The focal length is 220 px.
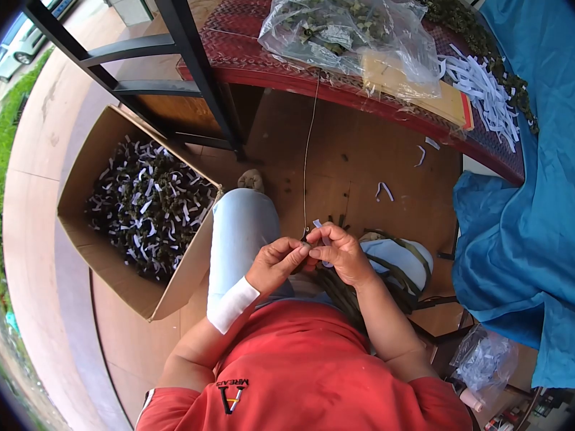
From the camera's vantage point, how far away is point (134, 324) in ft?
2.41

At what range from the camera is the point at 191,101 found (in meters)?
0.43

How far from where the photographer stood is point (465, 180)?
25.16 inches

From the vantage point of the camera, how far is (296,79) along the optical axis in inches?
11.78

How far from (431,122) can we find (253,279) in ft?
1.32

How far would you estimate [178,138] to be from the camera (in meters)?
0.72

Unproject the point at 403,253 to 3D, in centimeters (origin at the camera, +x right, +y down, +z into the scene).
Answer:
(25.0, 8.4, 43.2)

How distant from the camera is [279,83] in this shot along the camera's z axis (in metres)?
0.32

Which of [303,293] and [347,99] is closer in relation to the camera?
[347,99]

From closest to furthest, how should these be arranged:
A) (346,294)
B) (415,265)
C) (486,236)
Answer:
(415,265), (346,294), (486,236)

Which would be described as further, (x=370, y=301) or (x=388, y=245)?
(x=388, y=245)

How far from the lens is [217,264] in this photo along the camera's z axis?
1.327ft

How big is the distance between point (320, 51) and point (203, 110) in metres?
0.33

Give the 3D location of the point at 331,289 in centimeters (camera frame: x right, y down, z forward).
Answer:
(9.9, 16.9, 47.7)

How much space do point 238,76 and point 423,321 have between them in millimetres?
1310

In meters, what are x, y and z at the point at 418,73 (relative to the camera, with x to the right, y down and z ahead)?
(0.205, -0.226, 0.253)

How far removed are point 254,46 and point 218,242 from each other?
35.8 centimetres

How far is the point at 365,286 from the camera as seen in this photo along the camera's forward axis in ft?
1.09

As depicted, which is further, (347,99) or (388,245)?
(388,245)

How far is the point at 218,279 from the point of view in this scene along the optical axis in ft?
1.33

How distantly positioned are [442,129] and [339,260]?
0.30 metres

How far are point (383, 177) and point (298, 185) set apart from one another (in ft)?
1.15

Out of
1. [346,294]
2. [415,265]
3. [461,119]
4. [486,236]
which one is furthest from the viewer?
[486,236]
